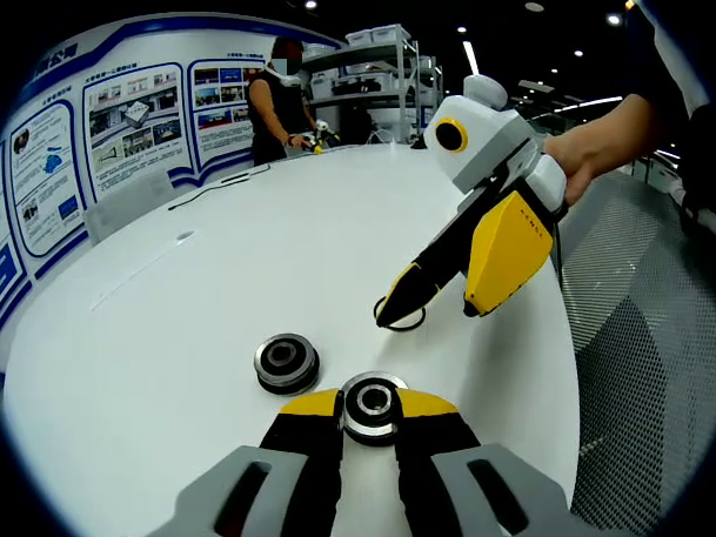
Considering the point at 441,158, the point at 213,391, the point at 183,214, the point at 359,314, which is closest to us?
the point at 213,391

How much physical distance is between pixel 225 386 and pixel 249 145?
2671 mm

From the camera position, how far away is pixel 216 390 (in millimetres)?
142

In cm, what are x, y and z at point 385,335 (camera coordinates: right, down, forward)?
(2.0, 5.0, 18.2)

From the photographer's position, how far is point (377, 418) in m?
0.11

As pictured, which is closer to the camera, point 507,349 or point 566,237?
point 507,349

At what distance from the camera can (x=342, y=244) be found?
12.18 inches

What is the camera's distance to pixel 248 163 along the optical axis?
7.432 ft

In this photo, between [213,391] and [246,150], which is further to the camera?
[246,150]

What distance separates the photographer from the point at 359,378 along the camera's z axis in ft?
0.43

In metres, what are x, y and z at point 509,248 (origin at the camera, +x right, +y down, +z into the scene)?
(0.054, -0.007, 0.078)

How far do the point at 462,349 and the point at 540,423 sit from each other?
0.08 m

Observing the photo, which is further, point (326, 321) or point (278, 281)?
point (278, 281)

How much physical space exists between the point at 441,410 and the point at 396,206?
0.38 m

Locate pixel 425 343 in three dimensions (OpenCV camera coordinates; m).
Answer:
(0.049, 0.055, 0.172)

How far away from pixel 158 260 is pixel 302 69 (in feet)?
9.76

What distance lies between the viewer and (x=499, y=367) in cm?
14.5

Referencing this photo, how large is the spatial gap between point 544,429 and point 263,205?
559mm

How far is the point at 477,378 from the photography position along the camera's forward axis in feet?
0.46

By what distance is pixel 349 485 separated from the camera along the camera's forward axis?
0.09m

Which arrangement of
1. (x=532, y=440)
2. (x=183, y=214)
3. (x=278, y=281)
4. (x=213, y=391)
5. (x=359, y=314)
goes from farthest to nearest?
(x=183, y=214)
(x=278, y=281)
(x=359, y=314)
(x=213, y=391)
(x=532, y=440)

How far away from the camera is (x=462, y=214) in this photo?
6.06 inches

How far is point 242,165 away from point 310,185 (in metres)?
2.11
